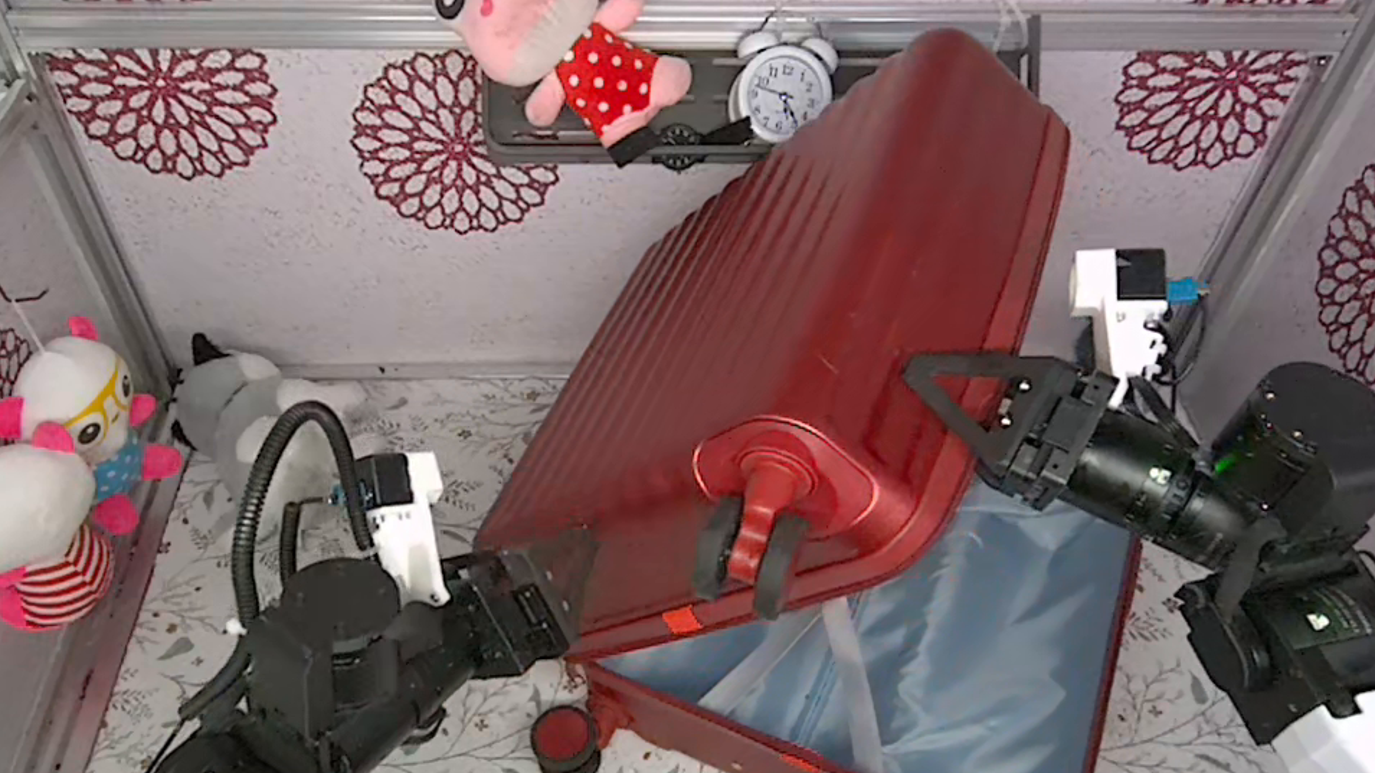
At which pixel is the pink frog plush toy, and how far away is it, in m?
(547, 28), 0.849 m
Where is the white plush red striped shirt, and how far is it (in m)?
(10, 520), 0.867 m
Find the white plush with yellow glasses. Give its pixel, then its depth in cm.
(72, 395), 95.2 cm
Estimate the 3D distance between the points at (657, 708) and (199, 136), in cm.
70.9
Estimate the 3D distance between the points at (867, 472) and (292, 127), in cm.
73.9
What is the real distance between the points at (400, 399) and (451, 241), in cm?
19.1
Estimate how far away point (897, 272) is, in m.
0.62
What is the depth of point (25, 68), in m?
0.95
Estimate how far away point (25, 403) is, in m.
0.95
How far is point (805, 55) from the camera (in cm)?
91.0
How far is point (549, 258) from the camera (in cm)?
115.7
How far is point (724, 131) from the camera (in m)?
0.95
